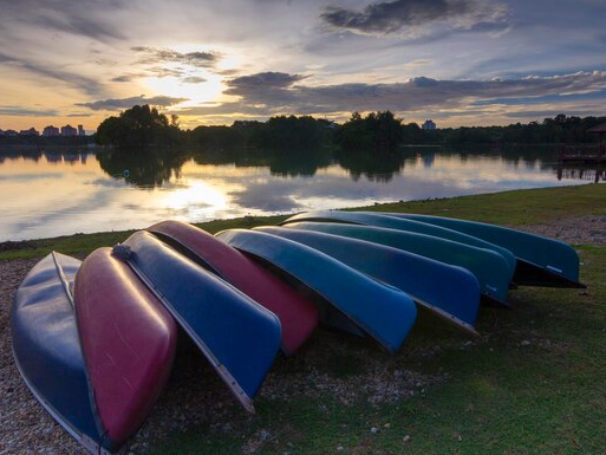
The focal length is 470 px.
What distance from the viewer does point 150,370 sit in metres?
3.18

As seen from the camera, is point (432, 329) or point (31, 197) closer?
point (432, 329)

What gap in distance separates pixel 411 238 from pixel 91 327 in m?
3.48

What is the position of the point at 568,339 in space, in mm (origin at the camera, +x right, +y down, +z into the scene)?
(2606, 1100, 4526)

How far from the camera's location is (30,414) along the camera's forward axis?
3830 mm

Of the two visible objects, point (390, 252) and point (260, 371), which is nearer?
point (260, 371)

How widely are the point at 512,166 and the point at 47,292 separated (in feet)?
148

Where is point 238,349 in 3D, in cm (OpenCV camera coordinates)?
(-46, 87, 340)

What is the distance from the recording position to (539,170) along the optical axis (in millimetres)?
37238

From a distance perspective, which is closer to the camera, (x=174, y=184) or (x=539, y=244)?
(x=539, y=244)

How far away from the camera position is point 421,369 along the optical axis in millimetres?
4142

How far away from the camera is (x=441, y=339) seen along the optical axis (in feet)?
15.3

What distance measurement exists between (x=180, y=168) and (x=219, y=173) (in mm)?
8158

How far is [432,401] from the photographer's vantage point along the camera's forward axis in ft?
12.0

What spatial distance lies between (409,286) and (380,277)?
336 millimetres

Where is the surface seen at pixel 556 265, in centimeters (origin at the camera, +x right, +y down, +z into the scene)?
(290, 43, 528)

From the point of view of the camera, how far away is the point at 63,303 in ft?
16.6

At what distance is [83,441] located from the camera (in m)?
3.30

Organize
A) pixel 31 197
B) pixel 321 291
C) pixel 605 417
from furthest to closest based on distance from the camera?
pixel 31 197 > pixel 321 291 > pixel 605 417

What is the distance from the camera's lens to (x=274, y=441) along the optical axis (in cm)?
333

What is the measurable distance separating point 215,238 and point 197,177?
29.1m

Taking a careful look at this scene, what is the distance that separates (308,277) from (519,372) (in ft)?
6.58

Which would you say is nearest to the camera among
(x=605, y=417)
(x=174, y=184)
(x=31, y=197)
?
(x=605, y=417)
